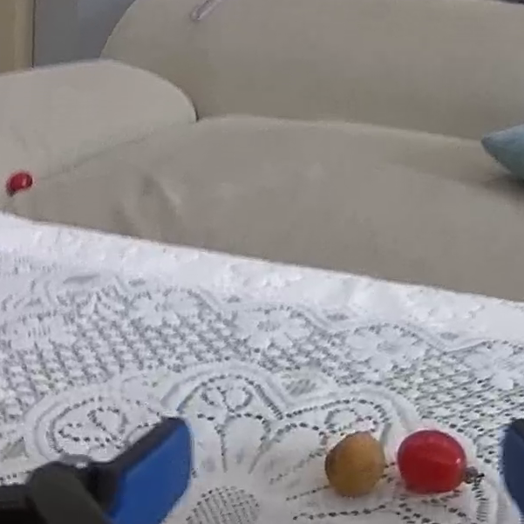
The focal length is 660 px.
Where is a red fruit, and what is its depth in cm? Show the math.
Pixel: (428, 456)
Endpoints: (416, 431), (446, 491)
Size in the image = √((446 - 416)² + (491 - 431)²) = 67 px
Physical size ≈ 3.0 cm
Distance = focal length · physical size / size in the image = 660 · 3.0 / 67 = 29.6 cm
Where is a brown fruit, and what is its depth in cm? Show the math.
Pixel: (356, 464)
Endpoints: (332, 487), (380, 443)
Size in the image = √((380 - 332)² + (487 - 443)²) = 65 px
Physical size ≈ 2.8 cm
Distance = focal length · physical size / size in the image = 660 · 2.8 / 65 = 28.4 cm
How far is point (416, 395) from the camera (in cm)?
36.3
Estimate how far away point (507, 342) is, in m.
0.431
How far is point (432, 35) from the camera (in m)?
1.159
